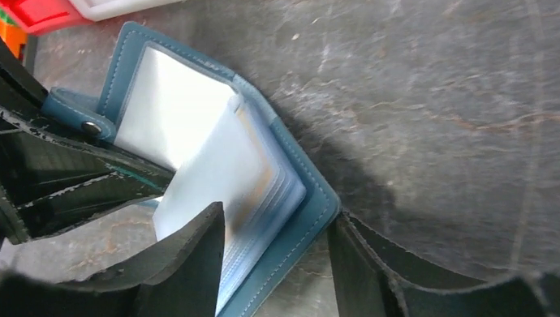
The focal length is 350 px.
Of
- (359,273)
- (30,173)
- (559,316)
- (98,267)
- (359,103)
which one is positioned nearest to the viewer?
(559,316)

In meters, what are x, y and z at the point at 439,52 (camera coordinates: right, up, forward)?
(0.058, 0.038, 0.127)

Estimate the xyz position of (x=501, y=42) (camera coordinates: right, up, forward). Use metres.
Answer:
(0.073, 0.038, 0.115)

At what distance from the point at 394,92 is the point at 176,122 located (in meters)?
0.113

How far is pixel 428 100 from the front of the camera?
0.424 feet

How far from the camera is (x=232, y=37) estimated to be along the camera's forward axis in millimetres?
194

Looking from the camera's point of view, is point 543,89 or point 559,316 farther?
point 543,89

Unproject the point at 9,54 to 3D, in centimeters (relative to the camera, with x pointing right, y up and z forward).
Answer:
(-13.0, 5.0, 16.8)

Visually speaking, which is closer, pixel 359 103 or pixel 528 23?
pixel 528 23

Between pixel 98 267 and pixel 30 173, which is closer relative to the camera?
pixel 30 173

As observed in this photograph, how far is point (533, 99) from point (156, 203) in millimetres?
210

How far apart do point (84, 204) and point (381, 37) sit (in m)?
0.173

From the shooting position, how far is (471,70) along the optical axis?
120mm

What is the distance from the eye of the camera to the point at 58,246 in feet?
1.149

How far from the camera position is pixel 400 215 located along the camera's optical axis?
135 mm

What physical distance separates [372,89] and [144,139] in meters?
0.123

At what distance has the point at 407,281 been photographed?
0.217 feet

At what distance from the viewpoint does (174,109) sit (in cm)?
18.6

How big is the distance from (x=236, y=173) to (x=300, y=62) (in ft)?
0.196

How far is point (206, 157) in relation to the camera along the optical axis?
7.17 inches

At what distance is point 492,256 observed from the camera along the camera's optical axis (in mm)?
116

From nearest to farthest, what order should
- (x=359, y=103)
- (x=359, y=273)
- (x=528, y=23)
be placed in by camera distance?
(x=359, y=273), (x=528, y=23), (x=359, y=103)

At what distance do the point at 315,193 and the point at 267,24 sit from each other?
3.77 inches
